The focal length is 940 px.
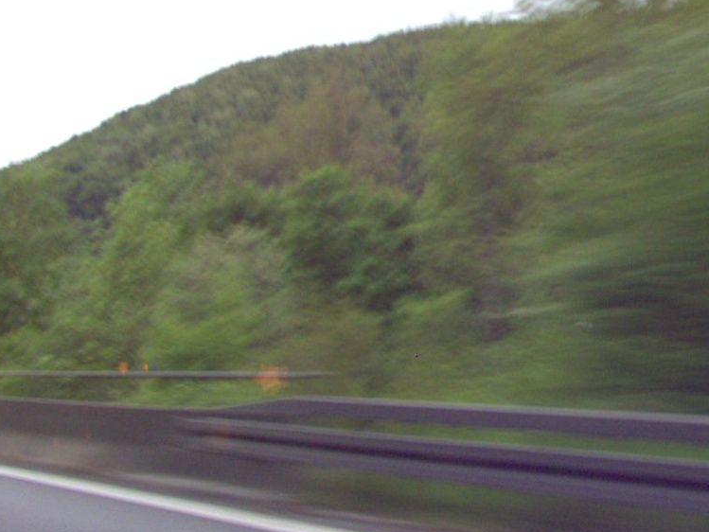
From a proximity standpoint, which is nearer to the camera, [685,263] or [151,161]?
[685,263]

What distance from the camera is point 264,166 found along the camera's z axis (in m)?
56.9

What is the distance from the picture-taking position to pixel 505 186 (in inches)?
1832

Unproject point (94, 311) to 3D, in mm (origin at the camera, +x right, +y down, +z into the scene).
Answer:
(-11099, 2067, 44174)

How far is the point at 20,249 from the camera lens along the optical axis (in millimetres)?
51788

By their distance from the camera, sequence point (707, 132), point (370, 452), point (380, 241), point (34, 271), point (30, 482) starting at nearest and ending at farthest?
point (370, 452)
point (707, 132)
point (30, 482)
point (34, 271)
point (380, 241)

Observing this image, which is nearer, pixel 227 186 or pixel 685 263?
pixel 685 263

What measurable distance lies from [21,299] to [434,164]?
20.8 m

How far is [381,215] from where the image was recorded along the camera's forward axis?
55.3 m

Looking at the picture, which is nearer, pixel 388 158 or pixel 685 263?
pixel 685 263

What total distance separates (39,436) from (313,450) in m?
6.08

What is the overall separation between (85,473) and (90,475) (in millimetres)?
128

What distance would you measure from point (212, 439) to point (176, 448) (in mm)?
711

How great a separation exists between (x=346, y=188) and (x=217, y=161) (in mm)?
14122

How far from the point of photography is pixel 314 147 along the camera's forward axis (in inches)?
2526

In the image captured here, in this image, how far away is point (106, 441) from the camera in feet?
38.0

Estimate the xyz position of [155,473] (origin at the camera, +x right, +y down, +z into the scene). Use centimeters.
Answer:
(-209, 220, 1067)

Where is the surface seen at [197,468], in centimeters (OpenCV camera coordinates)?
(-156, 202, 999)

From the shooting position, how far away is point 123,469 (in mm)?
11150

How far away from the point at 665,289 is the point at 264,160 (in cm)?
4811

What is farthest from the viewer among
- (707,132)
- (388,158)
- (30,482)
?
(388,158)

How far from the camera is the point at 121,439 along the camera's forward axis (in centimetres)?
1140

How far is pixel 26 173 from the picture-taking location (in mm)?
61090
